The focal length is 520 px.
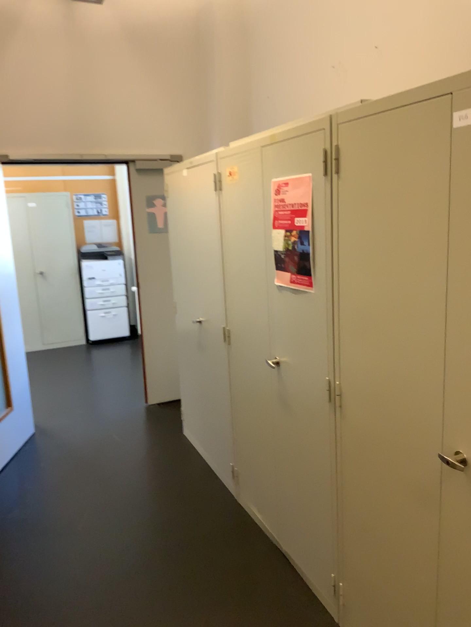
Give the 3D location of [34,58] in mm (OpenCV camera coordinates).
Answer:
(-1419, -1760, 3711)

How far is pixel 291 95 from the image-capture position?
3.43 m

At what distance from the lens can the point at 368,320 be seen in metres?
1.64

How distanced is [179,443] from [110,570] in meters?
1.37

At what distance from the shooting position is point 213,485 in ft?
10.2

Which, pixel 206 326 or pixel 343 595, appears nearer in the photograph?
pixel 343 595

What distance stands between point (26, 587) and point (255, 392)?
4.40 ft

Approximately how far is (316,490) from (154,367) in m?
2.67

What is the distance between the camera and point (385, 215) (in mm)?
1501

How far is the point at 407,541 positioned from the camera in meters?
1.58

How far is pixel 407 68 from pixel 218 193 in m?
1.07

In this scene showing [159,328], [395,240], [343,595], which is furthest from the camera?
[159,328]

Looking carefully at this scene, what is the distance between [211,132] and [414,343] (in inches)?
128

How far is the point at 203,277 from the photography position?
303 centimetres

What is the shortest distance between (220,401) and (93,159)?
212cm

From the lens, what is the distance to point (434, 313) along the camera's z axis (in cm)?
137

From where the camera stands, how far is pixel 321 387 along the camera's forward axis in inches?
77.4

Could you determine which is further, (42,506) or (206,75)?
(206,75)

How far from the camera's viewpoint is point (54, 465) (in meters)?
3.43

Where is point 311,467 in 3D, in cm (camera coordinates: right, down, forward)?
(31, 64, 209)

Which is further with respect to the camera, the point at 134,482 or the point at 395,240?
the point at 134,482

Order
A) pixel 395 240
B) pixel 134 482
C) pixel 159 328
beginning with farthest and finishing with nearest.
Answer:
1. pixel 159 328
2. pixel 134 482
3. pixel 395 240

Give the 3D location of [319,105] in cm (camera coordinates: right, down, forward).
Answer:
(51, -122, 317)
